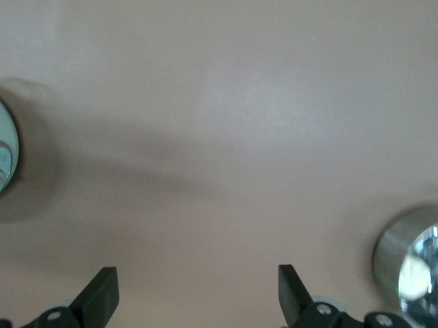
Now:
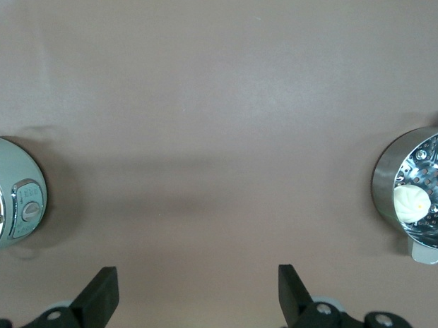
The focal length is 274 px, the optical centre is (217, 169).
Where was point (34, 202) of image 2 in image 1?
[0, 170]
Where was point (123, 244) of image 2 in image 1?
[92, 239]
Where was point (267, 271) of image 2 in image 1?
[242, 306]
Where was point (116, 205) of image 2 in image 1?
[96, 195]
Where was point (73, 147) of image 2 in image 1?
[64, 117]
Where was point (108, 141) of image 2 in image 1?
[107, 122]
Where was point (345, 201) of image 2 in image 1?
[343, 255]
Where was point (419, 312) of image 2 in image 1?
out of view
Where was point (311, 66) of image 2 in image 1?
[353, 106]
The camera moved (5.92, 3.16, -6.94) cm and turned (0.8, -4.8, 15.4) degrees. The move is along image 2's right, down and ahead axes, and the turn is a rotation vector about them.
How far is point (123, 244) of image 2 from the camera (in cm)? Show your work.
In image 1: (92, 239)
Lens distortion: small
Corrected for the turn = (92, 239) rotated by (-0.8, 4.8, -15.4) degrees = (141, 268)
Shift in y = 268 − 244 = 24 px
Pixels from centre = 268 − 169 = 99 px
Depth = (focal length × move down − pixels from centre × move ahead) ÷ shift = (274 × 3.16 − 99 × (-6.94)) ÷ 24 = (865.84 − (-687.06)) ÷ 24 = 1552.9 ÷ 24 = 64.7 cm
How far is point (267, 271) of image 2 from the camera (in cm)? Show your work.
In image 1: (242, 306)
Lens distortion: small
Corrected for the turn = (242, 306) rotated by (-0.8, 4.8, -15.4) degrees = (302, 298)
Shift in x = 302 − 267 = 35 px
Pixels from centre = 302 − 217 = 85 px
Depth = (focal length × move right − pixels from centre × move ahead) ÷ shift = (274 × 5.92 − 85 × (-6.94)) ÷ 35 = (1622.08 − (-589.9)) ÷ 35 = 2211.98 ÷ 35 = 63.2 cm
